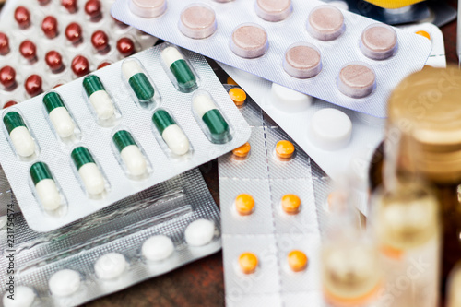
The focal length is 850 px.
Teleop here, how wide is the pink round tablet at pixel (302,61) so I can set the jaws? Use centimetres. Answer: 1.2 centimetres
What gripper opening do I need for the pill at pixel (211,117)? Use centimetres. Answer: 0.6 centimetres
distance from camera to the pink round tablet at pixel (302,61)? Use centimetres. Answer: 27.0 centimetres
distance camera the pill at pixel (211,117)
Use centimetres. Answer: 26.3 centimetres
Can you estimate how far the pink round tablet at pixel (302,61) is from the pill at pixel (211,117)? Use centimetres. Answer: 3.5 centimetres
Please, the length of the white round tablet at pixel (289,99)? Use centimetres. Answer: 1.3 centimetres
